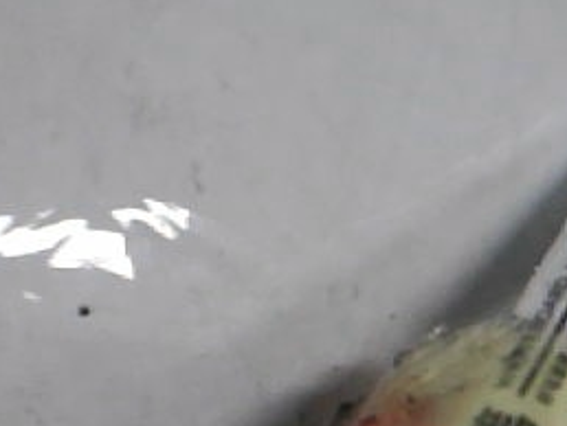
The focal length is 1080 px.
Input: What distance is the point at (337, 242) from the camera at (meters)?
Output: 0.112
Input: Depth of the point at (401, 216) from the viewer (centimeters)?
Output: 11.5
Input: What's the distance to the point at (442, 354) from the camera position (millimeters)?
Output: 102
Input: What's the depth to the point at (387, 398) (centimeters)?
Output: 10.0
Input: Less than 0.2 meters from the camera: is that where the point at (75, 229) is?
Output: Yes.
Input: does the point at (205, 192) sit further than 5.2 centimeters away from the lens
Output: Yes.
